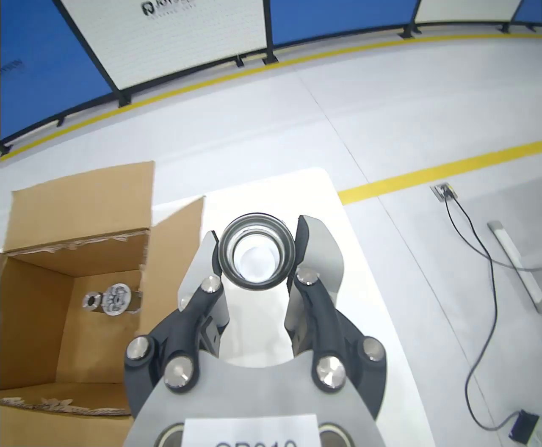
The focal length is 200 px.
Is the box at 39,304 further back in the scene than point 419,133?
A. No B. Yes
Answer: A.
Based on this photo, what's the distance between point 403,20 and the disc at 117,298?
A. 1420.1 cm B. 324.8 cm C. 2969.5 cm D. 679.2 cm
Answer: B.
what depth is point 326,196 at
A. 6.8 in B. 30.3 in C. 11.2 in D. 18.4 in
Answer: D.
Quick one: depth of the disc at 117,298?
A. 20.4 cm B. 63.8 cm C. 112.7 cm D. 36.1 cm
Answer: D.
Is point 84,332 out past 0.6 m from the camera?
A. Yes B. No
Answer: B.
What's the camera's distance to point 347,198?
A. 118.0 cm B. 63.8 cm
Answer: A.
